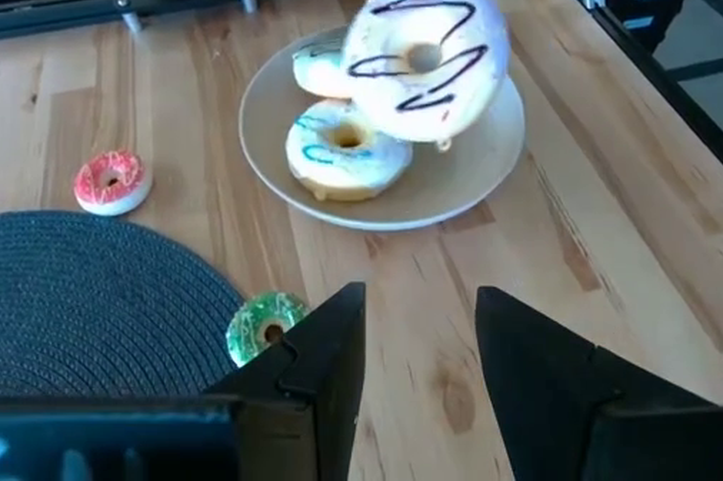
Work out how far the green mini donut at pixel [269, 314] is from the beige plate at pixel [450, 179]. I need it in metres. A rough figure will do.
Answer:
0.15 m
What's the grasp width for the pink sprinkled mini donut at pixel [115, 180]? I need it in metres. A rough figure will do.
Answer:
0.05 m
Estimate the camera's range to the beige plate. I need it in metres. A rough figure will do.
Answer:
0.32 m
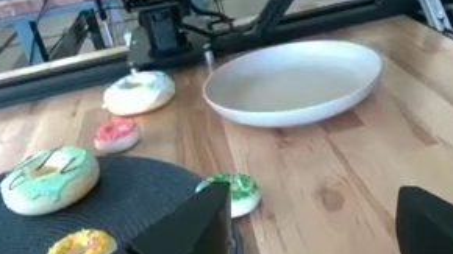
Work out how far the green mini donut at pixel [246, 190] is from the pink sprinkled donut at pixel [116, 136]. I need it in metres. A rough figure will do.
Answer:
0.19 m
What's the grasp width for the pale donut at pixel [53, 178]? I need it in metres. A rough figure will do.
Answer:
0.08 m
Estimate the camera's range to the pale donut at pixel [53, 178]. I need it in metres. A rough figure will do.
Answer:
0.44 m
